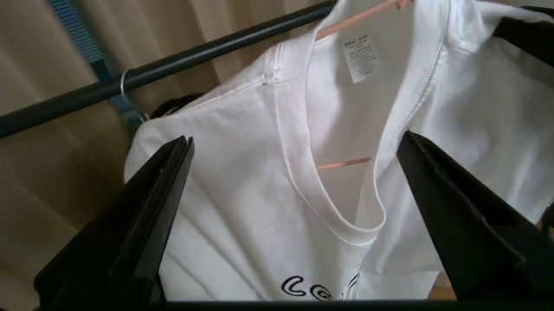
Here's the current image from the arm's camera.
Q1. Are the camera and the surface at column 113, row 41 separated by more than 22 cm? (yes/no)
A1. Yes

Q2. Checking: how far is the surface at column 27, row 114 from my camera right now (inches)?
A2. 12.7

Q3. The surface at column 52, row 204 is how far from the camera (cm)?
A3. 59.0

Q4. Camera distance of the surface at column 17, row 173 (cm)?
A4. 51.8

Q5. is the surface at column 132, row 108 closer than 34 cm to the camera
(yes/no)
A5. No

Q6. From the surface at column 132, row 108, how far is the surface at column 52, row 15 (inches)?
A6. 8.1

